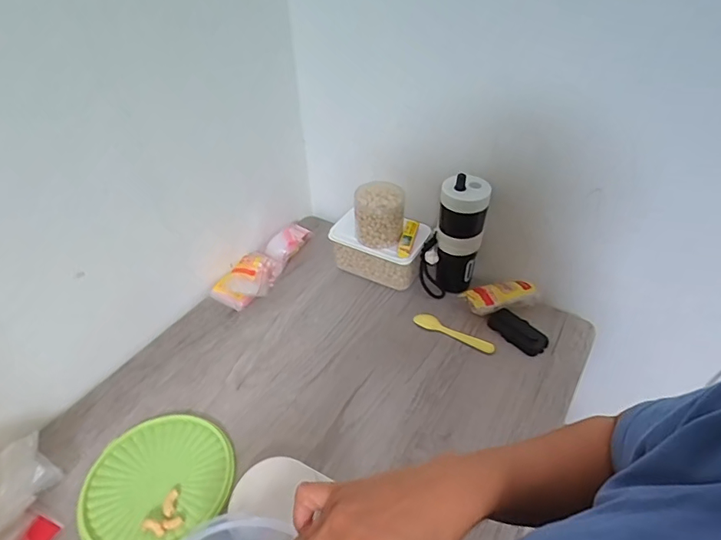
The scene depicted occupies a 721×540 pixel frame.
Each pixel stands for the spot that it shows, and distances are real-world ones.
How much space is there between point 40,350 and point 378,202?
75.1 centimetres

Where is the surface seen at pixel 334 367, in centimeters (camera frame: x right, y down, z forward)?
(-4.5, 17.1, 82.5)

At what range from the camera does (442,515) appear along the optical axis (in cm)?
30.0

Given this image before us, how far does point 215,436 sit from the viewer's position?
28.12 inches

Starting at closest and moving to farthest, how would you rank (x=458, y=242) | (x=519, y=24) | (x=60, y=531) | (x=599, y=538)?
(x=599, y=538)
(x=519, y=24)
(x=60, y=531)
(x=458, y=242)

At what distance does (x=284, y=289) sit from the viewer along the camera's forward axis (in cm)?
97.2

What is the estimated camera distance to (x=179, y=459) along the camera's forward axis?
69.6 centimetres

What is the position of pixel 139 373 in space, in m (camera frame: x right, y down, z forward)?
(-0.381, 0.180, 0.817)

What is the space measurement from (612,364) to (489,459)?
73.7 cm

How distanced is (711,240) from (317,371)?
2.135 feet

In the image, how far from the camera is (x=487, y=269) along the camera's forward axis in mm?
985

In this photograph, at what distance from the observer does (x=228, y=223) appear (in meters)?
1.082

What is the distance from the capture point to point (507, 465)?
1.148 ft

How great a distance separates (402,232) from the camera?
95.1cm

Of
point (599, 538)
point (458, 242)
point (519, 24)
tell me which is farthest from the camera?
point (458, 242)

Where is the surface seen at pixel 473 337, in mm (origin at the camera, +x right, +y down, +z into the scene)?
(205, 123, 858)

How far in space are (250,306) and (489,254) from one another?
0.487m

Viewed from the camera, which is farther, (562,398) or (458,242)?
(458,242)

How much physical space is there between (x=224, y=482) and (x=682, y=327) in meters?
0.821

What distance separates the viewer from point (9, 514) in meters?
0.584

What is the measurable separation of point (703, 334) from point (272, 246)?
83.4 cm

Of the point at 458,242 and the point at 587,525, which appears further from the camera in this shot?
the point at 458,242

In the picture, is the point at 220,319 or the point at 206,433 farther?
the point at 220,319
